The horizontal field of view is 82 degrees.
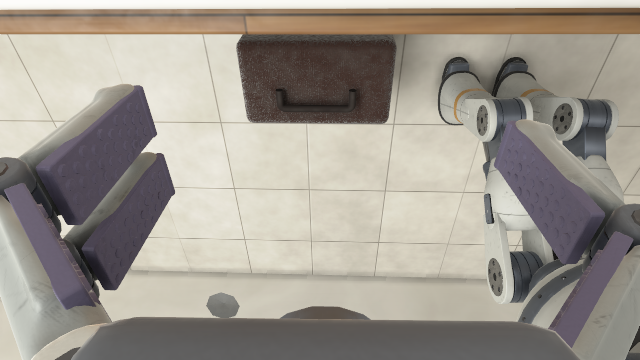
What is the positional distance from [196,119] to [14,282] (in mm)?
1300

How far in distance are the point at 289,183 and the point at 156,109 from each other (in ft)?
1.771

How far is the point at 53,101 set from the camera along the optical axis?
1.261 metres

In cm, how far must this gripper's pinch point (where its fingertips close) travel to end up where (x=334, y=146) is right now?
120.3

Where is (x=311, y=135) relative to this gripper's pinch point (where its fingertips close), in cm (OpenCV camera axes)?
(-3.3, -14.4, 117.3)

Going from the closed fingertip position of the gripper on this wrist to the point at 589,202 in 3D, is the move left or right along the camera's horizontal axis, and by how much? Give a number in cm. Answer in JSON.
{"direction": "right", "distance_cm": 6.3}

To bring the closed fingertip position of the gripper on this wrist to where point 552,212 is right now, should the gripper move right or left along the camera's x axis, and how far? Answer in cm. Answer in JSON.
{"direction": "right", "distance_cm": 6.1}

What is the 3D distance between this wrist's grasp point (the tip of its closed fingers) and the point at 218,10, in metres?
0.329

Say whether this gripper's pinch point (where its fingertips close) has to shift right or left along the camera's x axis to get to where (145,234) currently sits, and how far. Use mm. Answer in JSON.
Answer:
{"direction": "left", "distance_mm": 61}

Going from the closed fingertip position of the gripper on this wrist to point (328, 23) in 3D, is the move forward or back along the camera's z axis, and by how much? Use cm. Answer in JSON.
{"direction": "forward", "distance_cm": 26.5}

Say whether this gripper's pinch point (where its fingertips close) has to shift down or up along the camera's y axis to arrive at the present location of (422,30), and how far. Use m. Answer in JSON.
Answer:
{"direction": "up", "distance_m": 0.148}

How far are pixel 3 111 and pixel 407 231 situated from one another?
1.581m

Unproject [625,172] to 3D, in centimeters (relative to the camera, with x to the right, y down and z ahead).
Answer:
(111.6, -2.7, 135.0)

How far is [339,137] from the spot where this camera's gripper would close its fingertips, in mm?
1183

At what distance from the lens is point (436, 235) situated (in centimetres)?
159.4

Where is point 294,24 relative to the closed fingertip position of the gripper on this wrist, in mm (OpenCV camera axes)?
(-31, -155, 267)

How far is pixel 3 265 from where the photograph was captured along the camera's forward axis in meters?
0.064

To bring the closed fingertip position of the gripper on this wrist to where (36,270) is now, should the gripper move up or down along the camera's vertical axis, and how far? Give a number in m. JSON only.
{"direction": "down", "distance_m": 0.028}

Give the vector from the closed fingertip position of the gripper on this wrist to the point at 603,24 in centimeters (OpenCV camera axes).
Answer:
(29.4, -14.9, 25.5)

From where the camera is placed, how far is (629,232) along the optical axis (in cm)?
8.1
